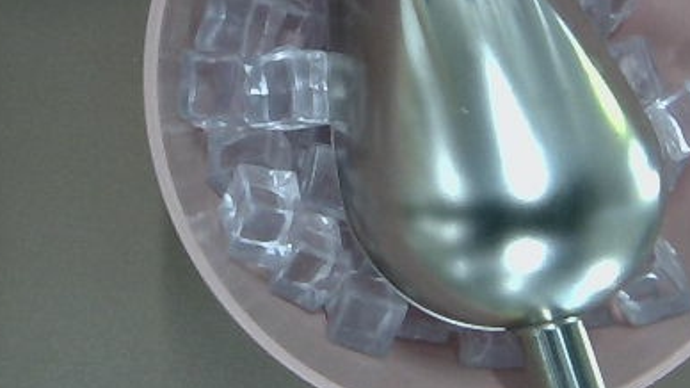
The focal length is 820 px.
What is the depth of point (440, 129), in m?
0.23
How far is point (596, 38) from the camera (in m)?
0.25
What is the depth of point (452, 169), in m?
0.23
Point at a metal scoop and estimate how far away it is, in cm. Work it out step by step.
Location: (500, 171)
Edge pixels: (379, 268), (635, 101)
Apparent size = √((635 - 379)² + (268 - 101)²) = 306 px
True size ≈ 8.9 cm
Depth = focal length · true size / apparent size = 820 · 8.9 / 306 = 23.8 cm
